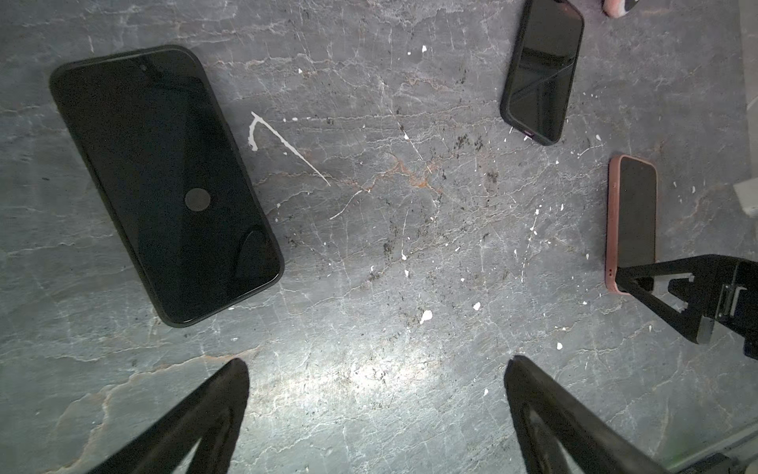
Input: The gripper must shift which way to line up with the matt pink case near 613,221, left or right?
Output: Right
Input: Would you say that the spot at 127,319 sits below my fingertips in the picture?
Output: No
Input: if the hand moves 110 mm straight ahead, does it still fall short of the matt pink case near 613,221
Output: Yes
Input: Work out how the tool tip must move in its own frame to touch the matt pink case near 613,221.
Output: Right by 273 mm / down by 46 mm / forward by 209 mm
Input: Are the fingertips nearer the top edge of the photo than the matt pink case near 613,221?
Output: No
